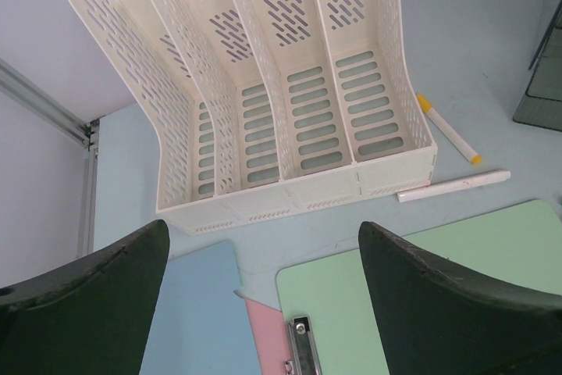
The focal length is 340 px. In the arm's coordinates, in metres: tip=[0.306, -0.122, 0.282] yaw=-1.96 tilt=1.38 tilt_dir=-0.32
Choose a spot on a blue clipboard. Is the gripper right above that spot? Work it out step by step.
Blue clipboard: pixel (193, 313)
Where the gripper would land: (340, 311)
Gap right in the picture ≈ -0.187 m
Gap up in the picture ≈ 0.007 m
Picture right, in the arm's axes = (cos(yaw), sin(yaw)) = (cos(-1.96), sin(-1.96)) = (-0.379, -0.925)
Picture up, in the arm's axes = (-sin(yaw), cos(yaw)) = (0.925, -0.379)
Move = gap right × picture right + gap up × picture up = -0.187 × (-0.379, -0.925) + 0.007 × (0.925, -0.379) = (0.077, 0.170) m
Goal = tip + move = (0.306, -0.122) + (0.077, 0.170) = (0.383, 0.048) m
Distance to move = √(0.077² + 0.170²) = 0.187 m
Lined up (within 0.02 m)? 0.187 ≥ 0.02, so no
